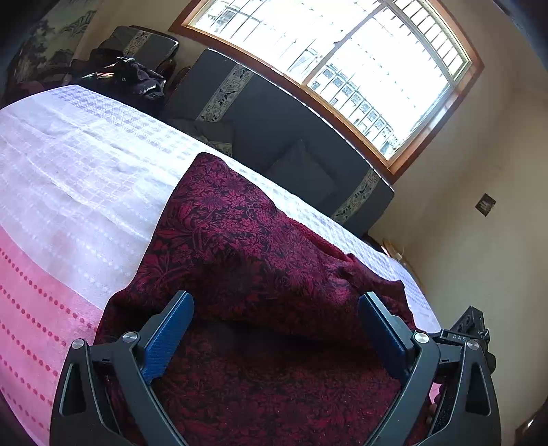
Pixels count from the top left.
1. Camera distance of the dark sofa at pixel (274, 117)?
41 in
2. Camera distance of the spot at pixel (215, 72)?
34 in
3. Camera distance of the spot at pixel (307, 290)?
6 in
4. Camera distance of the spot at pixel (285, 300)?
6 in
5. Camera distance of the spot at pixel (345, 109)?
55 in
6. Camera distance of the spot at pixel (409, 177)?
58 in
